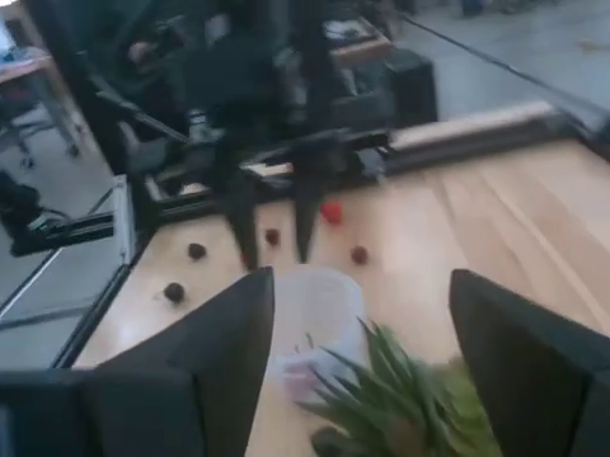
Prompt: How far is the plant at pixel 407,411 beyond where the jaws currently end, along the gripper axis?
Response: 77 mm

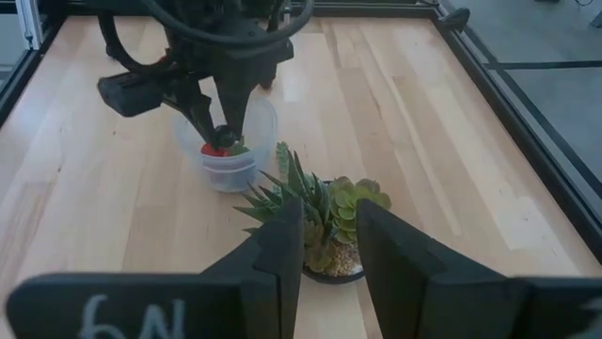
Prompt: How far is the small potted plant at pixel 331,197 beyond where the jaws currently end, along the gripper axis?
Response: 156 mm

